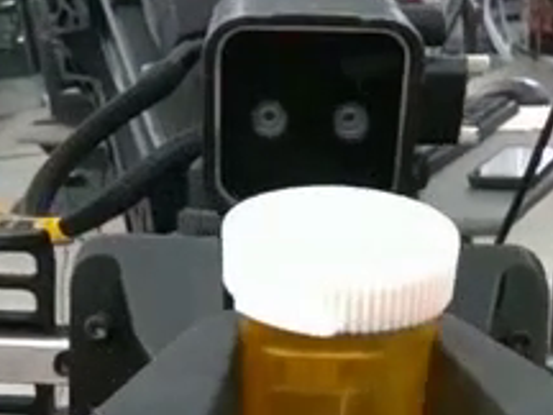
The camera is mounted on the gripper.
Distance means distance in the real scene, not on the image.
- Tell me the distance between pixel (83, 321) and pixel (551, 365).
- around 9.9 cm
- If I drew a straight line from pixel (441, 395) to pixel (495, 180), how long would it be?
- around 90.4 cm
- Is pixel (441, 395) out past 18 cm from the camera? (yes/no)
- no
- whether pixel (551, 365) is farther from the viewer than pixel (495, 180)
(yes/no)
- no
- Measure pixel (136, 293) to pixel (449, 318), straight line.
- around 7.3 cm
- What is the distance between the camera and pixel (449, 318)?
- around 10.1 cm
